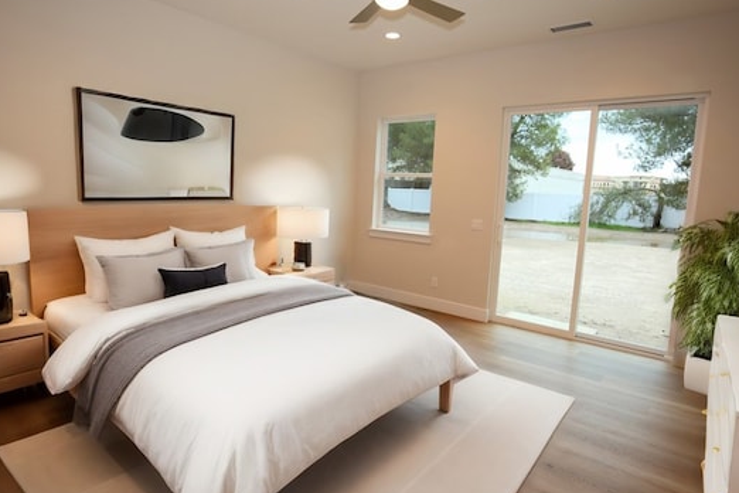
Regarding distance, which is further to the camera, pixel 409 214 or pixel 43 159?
pixel 409 214

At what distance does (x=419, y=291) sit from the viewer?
17.0ft

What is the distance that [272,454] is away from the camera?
1626mm

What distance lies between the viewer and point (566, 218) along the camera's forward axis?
14.1 ft

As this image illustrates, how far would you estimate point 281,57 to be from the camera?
4354mm

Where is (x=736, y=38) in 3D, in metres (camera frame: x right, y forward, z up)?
(2.75, 3.36, 1.56)

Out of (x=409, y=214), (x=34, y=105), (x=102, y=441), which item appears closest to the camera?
(x=102, y=441)

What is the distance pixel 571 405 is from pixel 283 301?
205cm

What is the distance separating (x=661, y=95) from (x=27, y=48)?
15.7ft

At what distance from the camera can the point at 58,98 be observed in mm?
2883

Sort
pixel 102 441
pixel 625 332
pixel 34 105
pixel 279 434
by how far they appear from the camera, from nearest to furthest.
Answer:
pixel 279 434 → pixel 102 441 → pixel 34 105 → pixel 625 332

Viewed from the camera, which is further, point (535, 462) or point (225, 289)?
point (225, 289)

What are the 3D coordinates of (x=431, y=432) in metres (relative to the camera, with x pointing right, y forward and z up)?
(0.35, 2.55, -1.08)

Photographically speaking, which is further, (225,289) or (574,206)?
(574,206)

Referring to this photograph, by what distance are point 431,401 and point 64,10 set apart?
3.66m

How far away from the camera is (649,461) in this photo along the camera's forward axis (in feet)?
8.04

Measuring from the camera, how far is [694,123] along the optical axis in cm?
366

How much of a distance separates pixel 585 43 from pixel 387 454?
380 cm

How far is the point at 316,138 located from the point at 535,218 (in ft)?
8.31

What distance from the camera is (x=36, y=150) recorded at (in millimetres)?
2820

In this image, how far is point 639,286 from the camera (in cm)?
402

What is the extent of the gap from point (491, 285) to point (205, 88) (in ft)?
11.3

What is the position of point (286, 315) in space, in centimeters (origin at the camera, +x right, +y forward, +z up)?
(-51, 262, -42)
